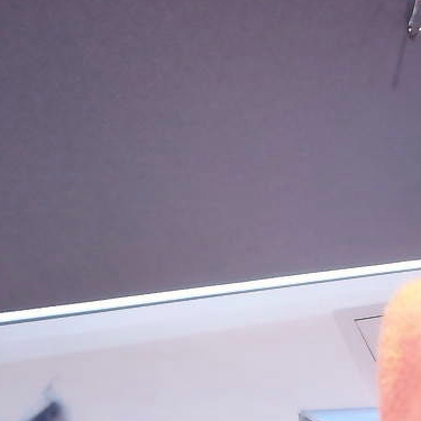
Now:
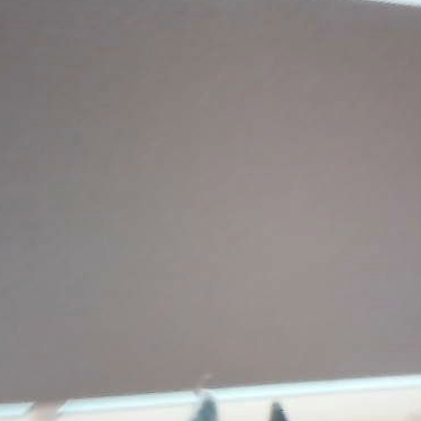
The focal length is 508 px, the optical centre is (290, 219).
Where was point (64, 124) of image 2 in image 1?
out of view
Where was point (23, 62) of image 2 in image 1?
out of view
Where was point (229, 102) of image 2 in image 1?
out of view
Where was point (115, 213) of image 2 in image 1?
out of view
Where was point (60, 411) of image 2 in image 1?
out of view
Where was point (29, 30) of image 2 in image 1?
out of view
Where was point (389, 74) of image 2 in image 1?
out of view
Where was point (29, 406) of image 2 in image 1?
out of view
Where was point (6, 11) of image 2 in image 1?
out of view
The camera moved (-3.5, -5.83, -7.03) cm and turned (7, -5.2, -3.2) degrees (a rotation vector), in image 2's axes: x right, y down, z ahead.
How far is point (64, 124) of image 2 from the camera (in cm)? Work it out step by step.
Match in image 1: out of view, so can't triangulate
Estimated depth ~ 27.5 cm
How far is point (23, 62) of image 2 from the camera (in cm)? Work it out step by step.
Match in image 1: out of view, so can't triangulate
Estimated depth ~ 25.4 cm
